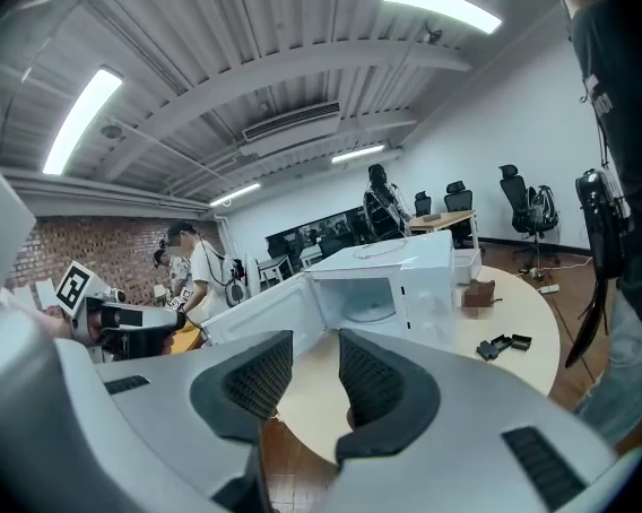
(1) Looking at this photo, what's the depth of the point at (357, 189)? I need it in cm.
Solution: ~439 cm
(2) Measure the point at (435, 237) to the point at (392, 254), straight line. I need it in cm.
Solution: ~15 cm
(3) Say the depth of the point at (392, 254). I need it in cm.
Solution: ~44 cm
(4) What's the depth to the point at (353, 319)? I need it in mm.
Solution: ~582 mm
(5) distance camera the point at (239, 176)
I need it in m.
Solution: ~3.46 m
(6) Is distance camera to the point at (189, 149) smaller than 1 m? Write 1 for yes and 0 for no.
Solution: 0
